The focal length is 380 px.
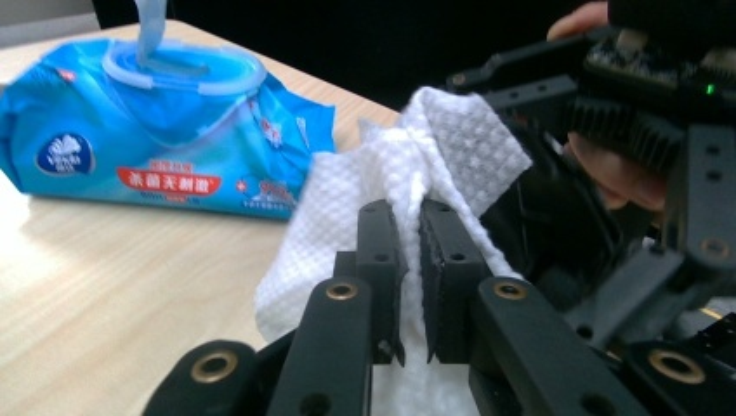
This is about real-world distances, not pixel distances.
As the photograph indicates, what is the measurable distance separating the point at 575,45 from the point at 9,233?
312 mm

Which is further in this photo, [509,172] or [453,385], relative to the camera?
[509,172]

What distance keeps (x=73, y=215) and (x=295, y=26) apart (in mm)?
923

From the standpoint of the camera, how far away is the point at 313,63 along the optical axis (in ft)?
3.426

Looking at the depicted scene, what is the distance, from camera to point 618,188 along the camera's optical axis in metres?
0.138

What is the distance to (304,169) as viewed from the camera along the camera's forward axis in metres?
0.257

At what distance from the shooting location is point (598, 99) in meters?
0.127

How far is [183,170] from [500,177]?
20.5cm

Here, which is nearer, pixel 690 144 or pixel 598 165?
pixel 690 144

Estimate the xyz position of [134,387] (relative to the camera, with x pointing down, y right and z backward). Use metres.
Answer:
(0.085, -0.111, -0.177)

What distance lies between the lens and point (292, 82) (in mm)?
437

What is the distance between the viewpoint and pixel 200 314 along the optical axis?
210mm

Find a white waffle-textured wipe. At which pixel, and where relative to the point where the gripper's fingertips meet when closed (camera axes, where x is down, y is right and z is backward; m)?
[391,182], offset (-0.014, -0.004, 0.017)

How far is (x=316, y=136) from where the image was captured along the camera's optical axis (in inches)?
11.71

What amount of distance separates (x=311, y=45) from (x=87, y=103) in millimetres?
880

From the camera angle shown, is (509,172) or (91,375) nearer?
(509,172)

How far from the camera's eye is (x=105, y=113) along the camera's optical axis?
0.225 meters

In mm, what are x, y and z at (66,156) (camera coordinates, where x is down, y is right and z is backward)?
(-32, -185, -228)
